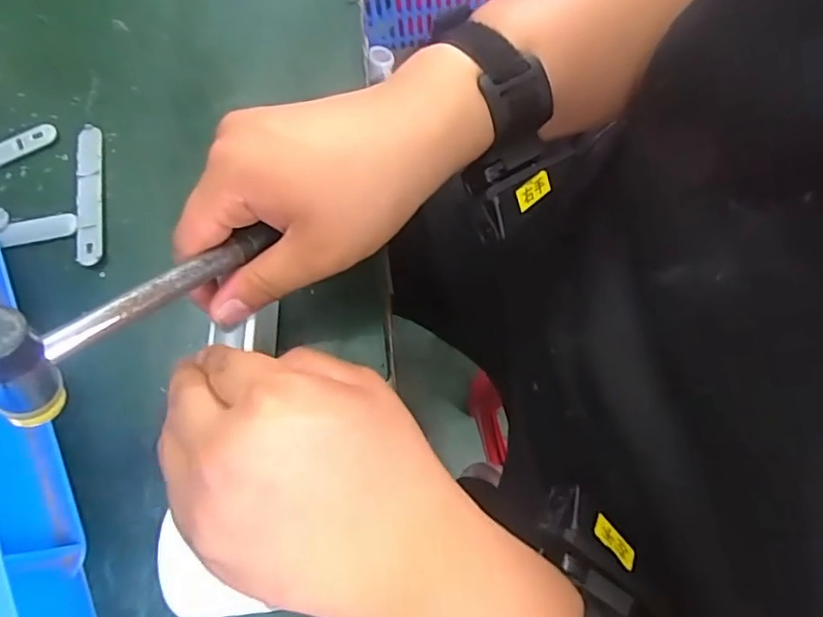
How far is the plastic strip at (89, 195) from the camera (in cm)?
36.1
